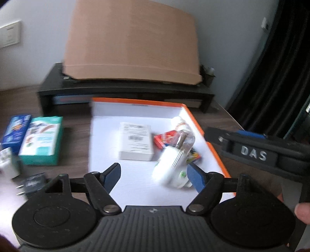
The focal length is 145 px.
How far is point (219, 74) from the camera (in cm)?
67.2
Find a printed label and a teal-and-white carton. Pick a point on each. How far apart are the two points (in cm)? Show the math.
Printed label: pixel (135, 143), depth: about 25.5 cm
Teal-and-white carton: pixel (41, 140), depth: about 19.5 cm
Difference across the image: about 16.3 cm
Depth difference = 25.5 - 19.5 = 6.0 cm
Straight-line distance = sqrt(difference across the image^2 + depth difference^2) = sqrt(16.3^2 + 6.0^2) = 17.4 cm
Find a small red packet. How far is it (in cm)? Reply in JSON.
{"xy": [165, 138], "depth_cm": 29.3}
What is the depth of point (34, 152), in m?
0.175
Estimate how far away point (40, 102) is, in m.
0.239
